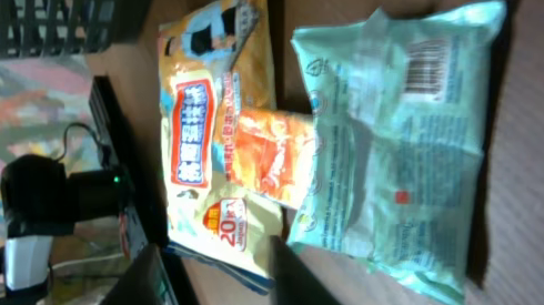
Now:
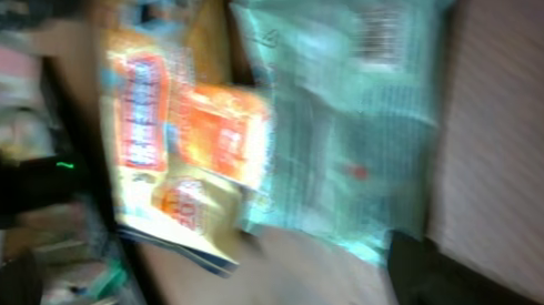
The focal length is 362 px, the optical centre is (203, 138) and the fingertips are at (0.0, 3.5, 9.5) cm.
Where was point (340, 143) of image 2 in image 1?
[381, 168]
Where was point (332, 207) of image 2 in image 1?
[372, 229]
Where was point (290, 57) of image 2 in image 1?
[333, 85]
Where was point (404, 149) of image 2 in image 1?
[445, 175]
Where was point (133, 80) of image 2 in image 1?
[181, 101]
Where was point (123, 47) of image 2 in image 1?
[174, 70]
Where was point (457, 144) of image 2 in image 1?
[503, 173]
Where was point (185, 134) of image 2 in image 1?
[230, 154]
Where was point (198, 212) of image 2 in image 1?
[238, 229]
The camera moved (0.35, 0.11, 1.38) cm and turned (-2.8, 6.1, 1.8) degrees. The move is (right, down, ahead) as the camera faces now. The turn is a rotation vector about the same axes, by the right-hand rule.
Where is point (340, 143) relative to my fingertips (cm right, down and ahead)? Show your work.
Same point in image 1: (381, 168)
Lens distortion: small
With the camera's turn undone = (381, 168) rotated by (2.8, -6.1, -1.8) degrees = (336, 145)
Shift in x = 336 - 340 = -4 px, too small to triangulate
Depth ≈ 16.5 cm
Right of the camera = (x - centre x) * depth / focal length = (340 - 203) * 16.5 / 362 = 6.2 cm
Down from the camera = (y - centre y) * depth / focal length = (143 - 138) * 16.5 / 362 = 0.2 cm
Offset = (right, down, depth) - fingertips = (6.2, 0.2, 16.5) - (0.0, 3.5, 9.5) = (6.2, -3.3, 7.0) cm
Between the fingers? no
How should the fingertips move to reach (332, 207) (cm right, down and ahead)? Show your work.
Same point in image 1: (372, 229)
Lens distortion: small
With the camera's turn undone = (372, 229) rotated by (2.8, -6.1, -1.8) degrees = (328, 203)
Shift in x = 328 - 332 = -4 px, too small to triangulate
Depth ≈ 16.9 cm
Right of the camera = (x - centre x) * depth / focal length = (332 - 203) * 16.9 / 362 = 6.0 cm
Down from the camera = (y - centre y) * depth / focal length = (207 - 138) * 16.9 / 362 = 3.2 cm
Offset = (right, down, depth) - fingertips = (6.0, 3.2, 16.9) - (0.0, 3.5, 9.5) = (6.0, -0.3, 7.4) cm
Between the fingers? no
